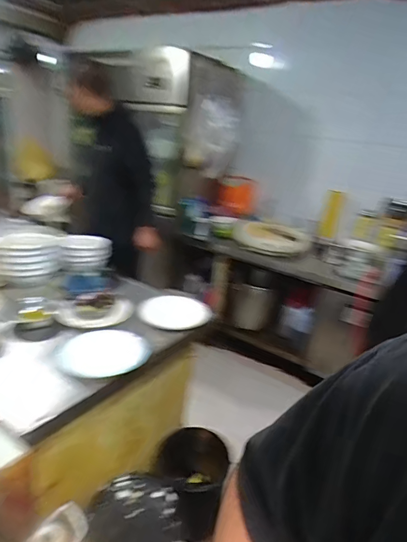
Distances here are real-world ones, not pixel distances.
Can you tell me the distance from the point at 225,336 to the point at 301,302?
0.602 metres

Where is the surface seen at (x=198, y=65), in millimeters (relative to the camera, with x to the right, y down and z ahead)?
(-31, -1256, 2273)

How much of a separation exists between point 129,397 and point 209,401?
3.190 ft

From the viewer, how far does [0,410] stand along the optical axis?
1.024 metres

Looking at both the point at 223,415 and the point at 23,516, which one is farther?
the point at 223,415

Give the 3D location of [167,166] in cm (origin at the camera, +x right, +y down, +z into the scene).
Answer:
(-24.5, -71.8, 256.7)

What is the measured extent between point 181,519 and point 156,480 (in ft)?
0.514

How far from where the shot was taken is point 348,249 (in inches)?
93.92

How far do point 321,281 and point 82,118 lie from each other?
1.792 meters

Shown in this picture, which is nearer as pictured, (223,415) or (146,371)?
(146,371)

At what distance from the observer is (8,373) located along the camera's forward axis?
1100 millimetres

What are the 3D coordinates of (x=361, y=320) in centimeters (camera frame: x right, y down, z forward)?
(89.3, 28.3, 210.7)

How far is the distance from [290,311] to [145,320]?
135.4 centimetres

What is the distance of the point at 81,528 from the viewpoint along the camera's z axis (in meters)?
0.994

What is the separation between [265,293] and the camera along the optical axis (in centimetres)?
245.2

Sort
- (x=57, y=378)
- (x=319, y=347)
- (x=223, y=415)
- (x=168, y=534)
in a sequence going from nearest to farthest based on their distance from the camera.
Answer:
(x=57, y=378) < (x=168, y=534) < (x=223, y=415) < (x=319, y=347)

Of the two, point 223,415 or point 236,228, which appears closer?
point 223,415

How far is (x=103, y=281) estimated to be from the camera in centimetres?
167.5

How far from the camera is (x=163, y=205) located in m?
2.632

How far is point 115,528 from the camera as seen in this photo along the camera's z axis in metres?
1.184

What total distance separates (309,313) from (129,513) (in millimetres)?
1588

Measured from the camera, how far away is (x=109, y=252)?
177.0cm

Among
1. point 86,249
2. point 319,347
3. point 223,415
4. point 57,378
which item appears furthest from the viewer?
point 319,347
